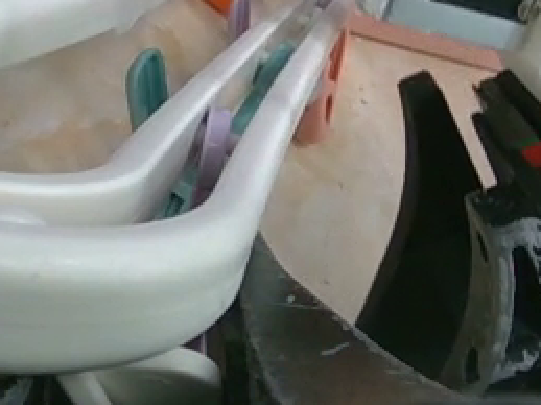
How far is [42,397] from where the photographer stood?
0.085 m

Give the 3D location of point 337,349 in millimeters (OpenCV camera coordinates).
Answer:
(6, 13, 87)

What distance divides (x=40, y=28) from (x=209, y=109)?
0.187ft

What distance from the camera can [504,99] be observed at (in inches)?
9.59

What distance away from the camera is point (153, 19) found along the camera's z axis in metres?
0.389

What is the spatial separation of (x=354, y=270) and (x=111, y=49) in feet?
0.456

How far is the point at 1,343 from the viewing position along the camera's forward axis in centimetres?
6.9

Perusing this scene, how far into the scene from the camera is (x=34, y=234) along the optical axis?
0.227 ft

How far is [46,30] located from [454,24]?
0.095 metres

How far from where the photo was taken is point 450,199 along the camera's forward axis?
0.930 ft

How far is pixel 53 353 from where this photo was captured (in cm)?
7.1

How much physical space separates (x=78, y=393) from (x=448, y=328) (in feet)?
0.701

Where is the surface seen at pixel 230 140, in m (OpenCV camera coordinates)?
(-0.006, -0.008, 0.121)

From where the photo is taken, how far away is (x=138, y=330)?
75mm

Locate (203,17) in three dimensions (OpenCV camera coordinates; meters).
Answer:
(-0.031, -0.084, 0.403)

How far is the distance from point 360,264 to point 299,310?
0.303m

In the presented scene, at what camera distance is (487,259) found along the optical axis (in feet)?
0.708
